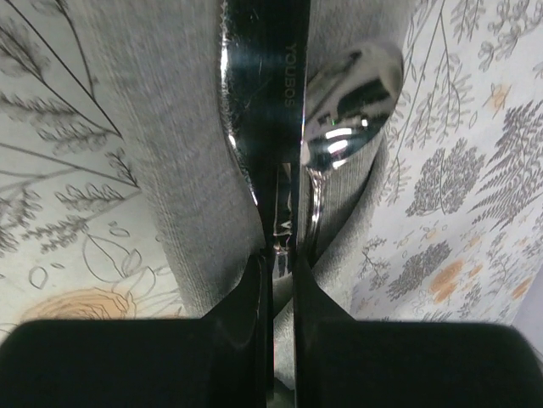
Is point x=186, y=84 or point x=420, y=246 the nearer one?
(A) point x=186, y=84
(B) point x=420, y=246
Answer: (A)
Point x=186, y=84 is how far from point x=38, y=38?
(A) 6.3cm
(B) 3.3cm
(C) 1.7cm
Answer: (B)
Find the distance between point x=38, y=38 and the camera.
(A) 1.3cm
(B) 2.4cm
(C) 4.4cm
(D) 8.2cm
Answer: (D)
